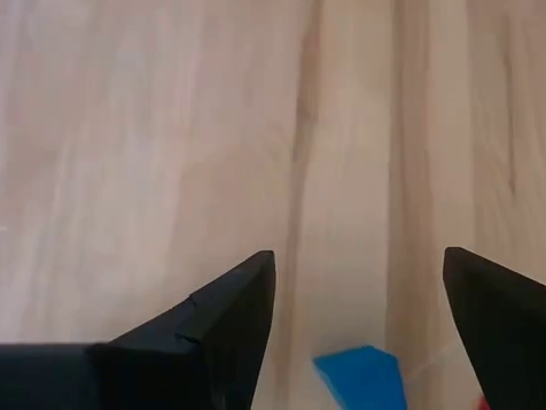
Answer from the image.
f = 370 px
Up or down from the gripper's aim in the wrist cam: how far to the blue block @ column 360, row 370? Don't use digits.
Forty-six millimetres down.
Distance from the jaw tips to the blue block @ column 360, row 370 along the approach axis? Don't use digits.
Ten millimetres.
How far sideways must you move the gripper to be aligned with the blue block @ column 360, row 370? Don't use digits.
Four millimetres to the right.
